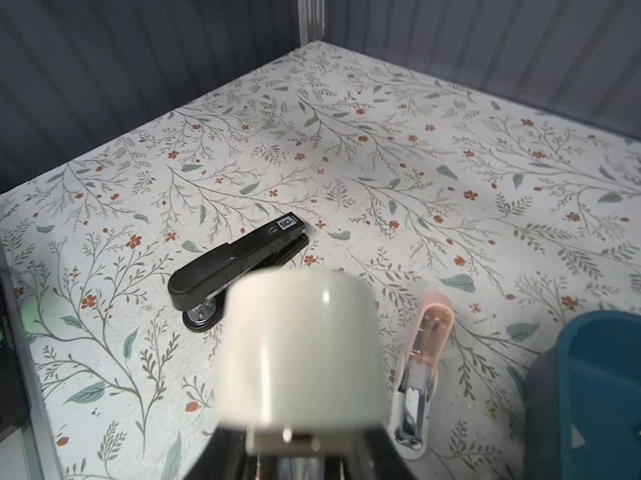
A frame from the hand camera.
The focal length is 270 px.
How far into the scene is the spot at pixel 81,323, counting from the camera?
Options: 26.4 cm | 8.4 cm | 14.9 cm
26.4 cm
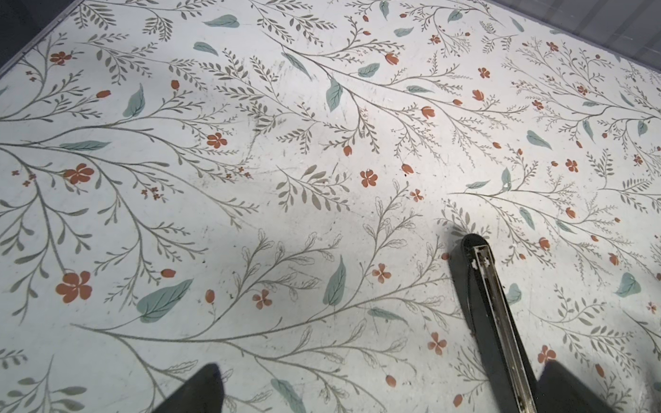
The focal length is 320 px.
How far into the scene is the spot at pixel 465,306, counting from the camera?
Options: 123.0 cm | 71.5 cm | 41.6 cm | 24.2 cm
24.2 cm
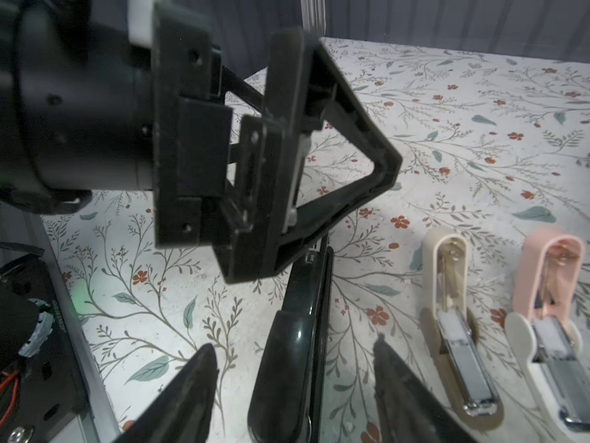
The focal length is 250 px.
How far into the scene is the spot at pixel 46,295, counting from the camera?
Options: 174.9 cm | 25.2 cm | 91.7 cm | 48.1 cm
25.2 cm
